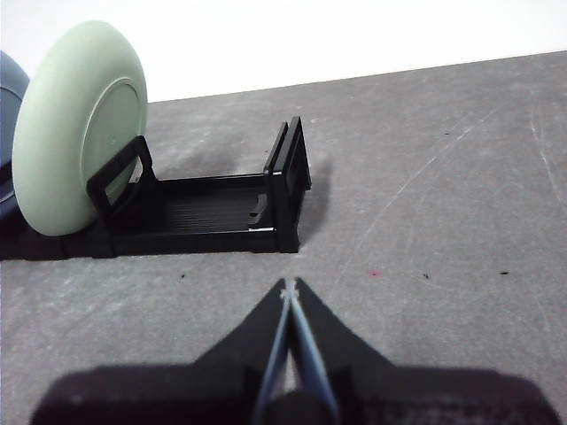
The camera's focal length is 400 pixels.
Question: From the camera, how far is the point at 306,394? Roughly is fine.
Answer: roughly 0.10 m

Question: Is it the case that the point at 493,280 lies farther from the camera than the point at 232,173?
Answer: no

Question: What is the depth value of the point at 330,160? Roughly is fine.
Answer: roughly 0.47 m

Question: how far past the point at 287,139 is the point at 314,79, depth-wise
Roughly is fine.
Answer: roughly 0.40 m

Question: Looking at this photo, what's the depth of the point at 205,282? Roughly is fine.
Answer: roughly 0.33 m

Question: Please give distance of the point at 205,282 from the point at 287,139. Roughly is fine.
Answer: roughly 0.14 m

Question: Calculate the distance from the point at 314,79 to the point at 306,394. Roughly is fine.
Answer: roughly 0.72 m

